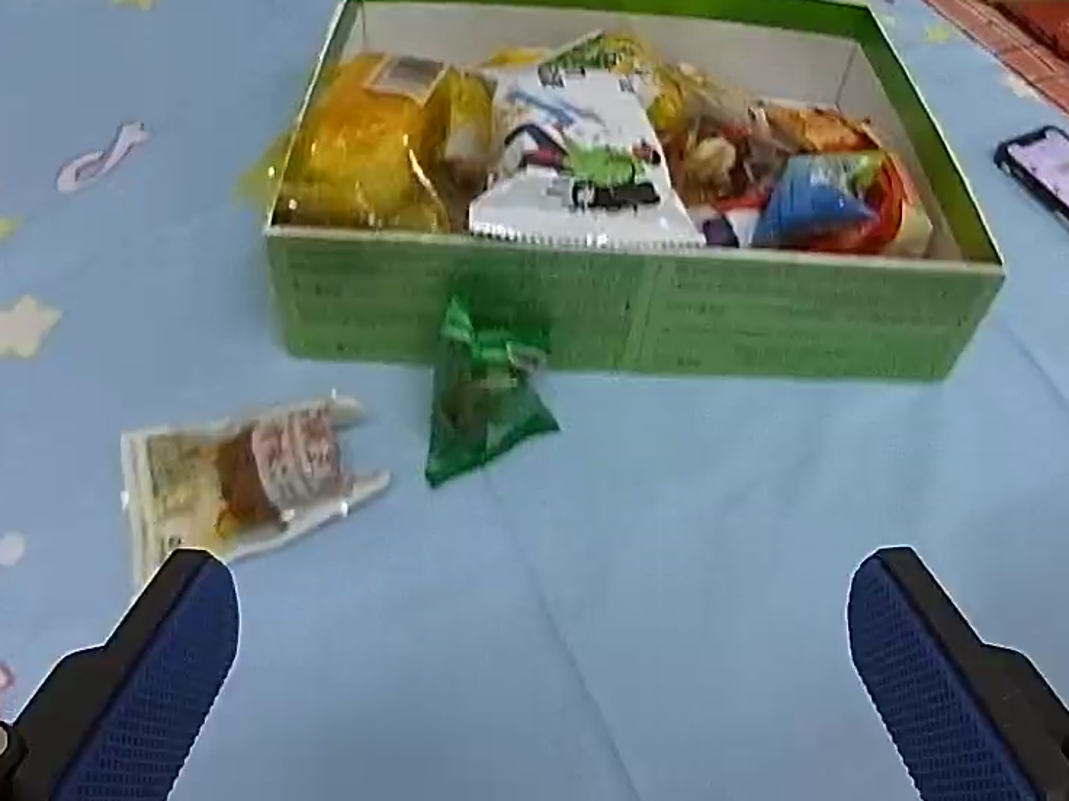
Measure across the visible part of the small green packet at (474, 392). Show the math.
True size ≈ 3.7 cm
Edges: (435, 389), (539, 399)
Size in the image = √((539 - 435)² + (399 - 389)²) = 104 px
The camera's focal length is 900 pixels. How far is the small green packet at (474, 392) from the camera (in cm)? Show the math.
Depth = focal length · true size / size in the image = 900 · 3.7 / 104 = 32.0 cm
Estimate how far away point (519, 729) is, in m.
0.260
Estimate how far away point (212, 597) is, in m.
0.103
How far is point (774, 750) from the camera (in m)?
0.258
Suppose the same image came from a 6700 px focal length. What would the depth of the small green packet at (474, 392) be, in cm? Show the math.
Depth = focal length · true size / size in the image = 6700 · 3.7 / 104 = 238.4 cm
